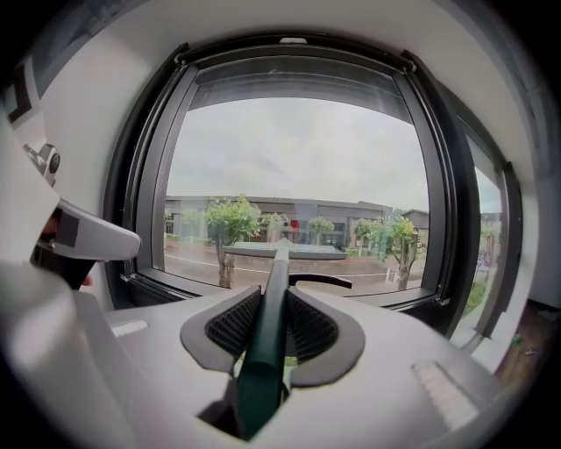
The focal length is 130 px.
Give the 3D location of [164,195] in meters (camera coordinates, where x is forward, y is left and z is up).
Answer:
(0.371, 0.399, 0.093)

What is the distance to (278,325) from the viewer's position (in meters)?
0.075

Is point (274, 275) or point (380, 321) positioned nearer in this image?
point (380, 321)

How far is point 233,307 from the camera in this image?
6.5cm

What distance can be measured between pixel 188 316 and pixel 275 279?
0.078m

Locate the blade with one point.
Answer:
[282, 249]

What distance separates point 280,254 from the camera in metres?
0.161

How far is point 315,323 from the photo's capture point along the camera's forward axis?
64mm

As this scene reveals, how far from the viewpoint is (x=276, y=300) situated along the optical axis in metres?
0.095

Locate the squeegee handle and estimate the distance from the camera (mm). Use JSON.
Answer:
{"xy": [262, 342], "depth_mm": 63}

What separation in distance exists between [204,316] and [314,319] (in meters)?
0.060

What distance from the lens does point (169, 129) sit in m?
0.331

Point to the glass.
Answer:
(299, 149)

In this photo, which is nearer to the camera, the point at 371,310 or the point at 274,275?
the point at 371,310

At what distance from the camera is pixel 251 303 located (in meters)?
0.083

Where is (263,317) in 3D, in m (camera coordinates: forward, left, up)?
(0.080, 0.011, -0.068)

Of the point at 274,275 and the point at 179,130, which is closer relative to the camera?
the point at 274,275

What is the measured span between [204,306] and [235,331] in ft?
0.087

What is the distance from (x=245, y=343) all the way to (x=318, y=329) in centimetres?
5.5

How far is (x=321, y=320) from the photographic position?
0.197ft
